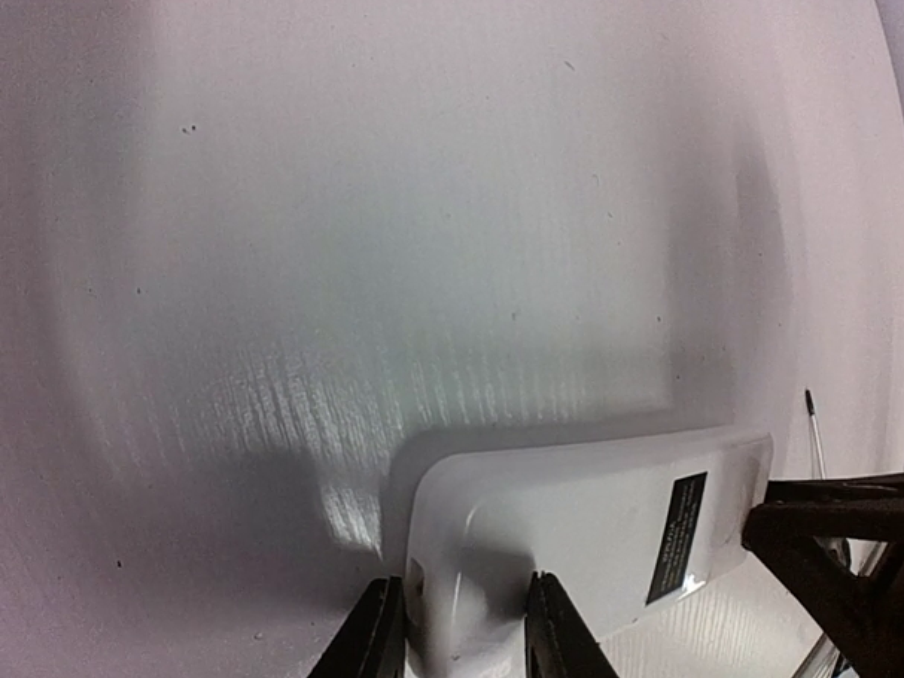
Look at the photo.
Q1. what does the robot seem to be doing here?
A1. it looks like it's gripping or handling a smooth whitish object on a pale surface.

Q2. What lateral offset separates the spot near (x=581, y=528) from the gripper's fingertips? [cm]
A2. right 2.5 cm

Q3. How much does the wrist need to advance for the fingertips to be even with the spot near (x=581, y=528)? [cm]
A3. about 1.1 cm

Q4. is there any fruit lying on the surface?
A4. no, no fruit in view

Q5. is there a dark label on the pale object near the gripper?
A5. yes, there's a small black label on it.

